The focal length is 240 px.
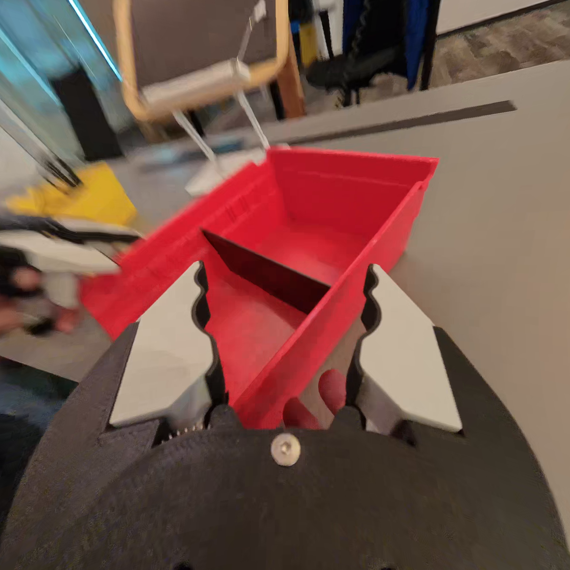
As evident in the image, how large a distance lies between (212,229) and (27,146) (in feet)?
19.355

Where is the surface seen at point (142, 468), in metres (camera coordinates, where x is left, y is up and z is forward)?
(0.028, -0.036, 0.047)

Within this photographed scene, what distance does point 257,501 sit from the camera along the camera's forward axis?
0.139ft

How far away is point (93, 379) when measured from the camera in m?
0.067

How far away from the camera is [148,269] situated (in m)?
0.263

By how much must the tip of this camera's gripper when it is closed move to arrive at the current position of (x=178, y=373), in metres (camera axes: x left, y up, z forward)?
(0.031, -0.040, -0.084)

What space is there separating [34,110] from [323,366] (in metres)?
6.229

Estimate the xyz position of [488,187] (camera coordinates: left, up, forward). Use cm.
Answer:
(-26.3, 12.7, 31.0)

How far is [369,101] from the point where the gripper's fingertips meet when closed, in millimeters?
3159

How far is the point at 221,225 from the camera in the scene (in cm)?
30.6

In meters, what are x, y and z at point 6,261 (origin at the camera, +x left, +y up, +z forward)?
(0.213, 0.018, 0.183)

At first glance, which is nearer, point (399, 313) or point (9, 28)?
point (399, 313)

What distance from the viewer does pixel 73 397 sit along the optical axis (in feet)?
0.206

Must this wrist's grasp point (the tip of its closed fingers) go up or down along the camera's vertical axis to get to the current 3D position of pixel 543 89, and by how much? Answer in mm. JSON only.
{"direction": "up", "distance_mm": 327}

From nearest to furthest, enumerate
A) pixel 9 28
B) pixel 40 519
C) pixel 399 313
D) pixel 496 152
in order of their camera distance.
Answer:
pixel 40 519
pixel 399 313
pixel 496 152
pixel 9 28

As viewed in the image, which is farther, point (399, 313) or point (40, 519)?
point (399, 313)

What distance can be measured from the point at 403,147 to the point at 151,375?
0.516 metres

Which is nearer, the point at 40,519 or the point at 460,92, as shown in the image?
the point at 40,519

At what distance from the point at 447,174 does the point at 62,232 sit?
1.592 feet

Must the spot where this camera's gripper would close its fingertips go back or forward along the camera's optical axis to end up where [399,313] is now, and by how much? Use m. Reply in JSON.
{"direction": "back", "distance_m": 0.060}

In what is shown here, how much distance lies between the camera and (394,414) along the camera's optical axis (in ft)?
0.201

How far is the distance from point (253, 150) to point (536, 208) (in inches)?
21.96

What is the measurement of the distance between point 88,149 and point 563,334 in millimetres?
1857

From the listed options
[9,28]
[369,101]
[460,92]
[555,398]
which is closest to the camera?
[555,398]

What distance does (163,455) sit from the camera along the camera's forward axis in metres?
0.048

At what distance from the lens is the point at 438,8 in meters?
1.314

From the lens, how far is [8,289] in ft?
0.675
